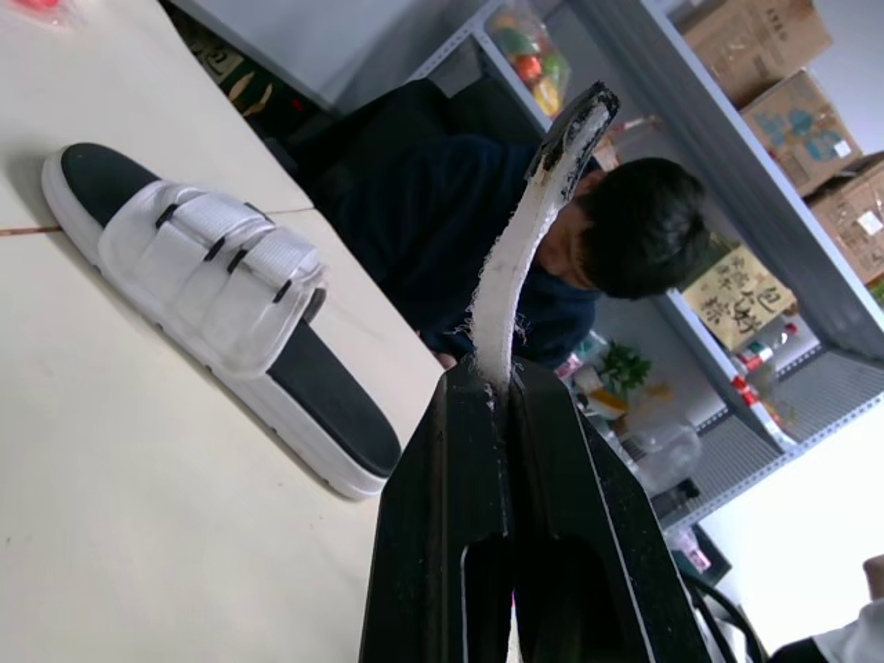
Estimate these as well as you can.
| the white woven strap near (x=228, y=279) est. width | 10.3 cm |
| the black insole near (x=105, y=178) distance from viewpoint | 29.2 cm |
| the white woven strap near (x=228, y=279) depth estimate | 28.7 cm |
